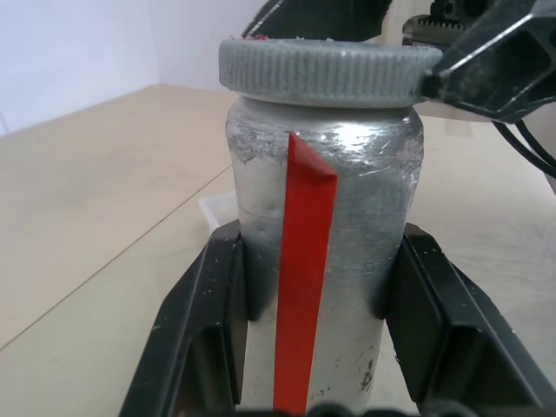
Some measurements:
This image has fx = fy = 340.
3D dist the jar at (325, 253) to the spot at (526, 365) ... 40 millimeters.
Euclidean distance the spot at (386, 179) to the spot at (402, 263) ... 23 millimeters.
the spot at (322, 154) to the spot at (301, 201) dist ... 9 millimeters.
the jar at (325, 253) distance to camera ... 68 millimeters.
